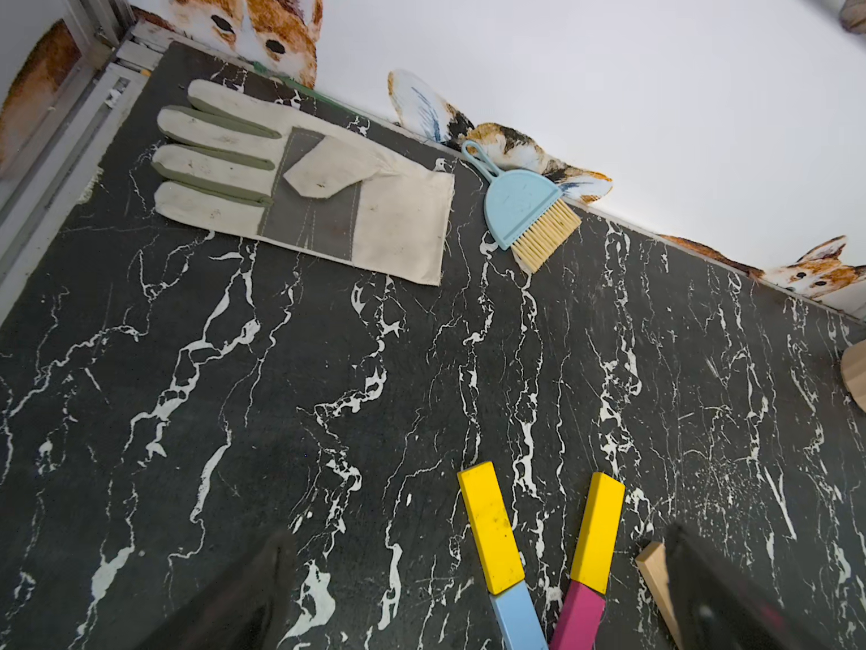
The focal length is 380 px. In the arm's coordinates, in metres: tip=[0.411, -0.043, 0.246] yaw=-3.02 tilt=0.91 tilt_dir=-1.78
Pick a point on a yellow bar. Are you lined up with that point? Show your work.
Yellow bar: at (489, 520)
Going straight down, the gripper lands at: (369, 511)
Gap right in the picture ≈ 0.095 m
Gap up in the picture ≈ -0.008 m
Picture right, in the arm's axes = (cos(yaw), sin(yaw)) = (cos(-3.02), sin(-3.02)) = (-0.993, -0.121)
Picture up, in the arm's axes = (-sin(yaw), cos(yaw)) = (0.121, -0.993)
Move = gap right · picture right + gap up · picture up = 0.095 · (-0.993, -0.121) + (-0.008) · (0.121, -0.993) = (-0.095, -0.004) m
Goal = tip + move = (0.411, -0.043) + (-0.095, -0.004) = (0.316, -0.047) m
Length of the move = √((-0.095)² + (-0.004)²) = 0.095 m
Lined up (within 0.02 m)? 0.095 ≥ 0.02, so no
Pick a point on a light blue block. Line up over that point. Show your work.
Light blue block: at (522, 635)
Going straight down, the gripper lands at: (369, 511)
Gap right in the picture ≈ 0.122 m
Gap up in the picture ≈ -0.084 m
Picture right, in the arm's axes = (cos(yaw), sin(yaw)) = (cos(-3.02), sin(-3.02)) = (-0.993, -0.121)
Picture up, in the arm's axes = (-sin(yaw), cos(yaw)) = (0.121, -0.993)
Move = gap right · picture right + gap up · picture up = 0.122 · (-0.993, -0.121) + (-0.084) · (0.121, -0.993) = (-0.131, 0.069) m
Goal = tip + move = (0.411, -0.043) + (-0.131, 0.069) = (0.280, 0.026) m
Length of the move = √((-0.131)² + 0.069²) = 0.148 m
Already lined up (within 0.02 m)? 0.148 ≥ 0.02, so no
